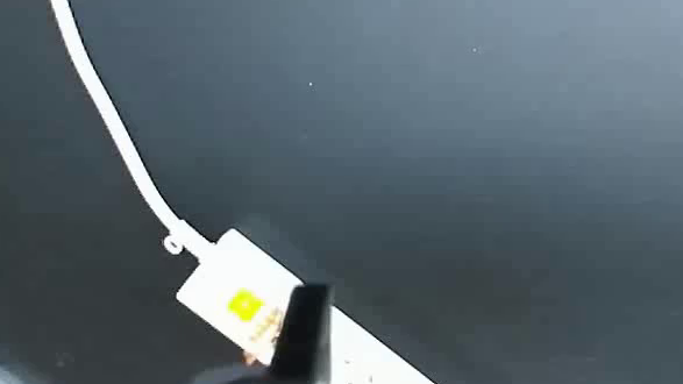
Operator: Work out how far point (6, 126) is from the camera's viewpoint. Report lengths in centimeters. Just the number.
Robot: 59.7
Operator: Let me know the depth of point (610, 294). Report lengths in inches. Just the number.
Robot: 22.7
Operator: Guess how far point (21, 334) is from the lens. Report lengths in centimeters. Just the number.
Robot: 63.8
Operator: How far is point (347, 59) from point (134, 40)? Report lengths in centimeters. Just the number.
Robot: 13.9
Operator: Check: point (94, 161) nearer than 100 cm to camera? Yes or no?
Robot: Yes
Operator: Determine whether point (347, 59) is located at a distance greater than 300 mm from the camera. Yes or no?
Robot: Yes
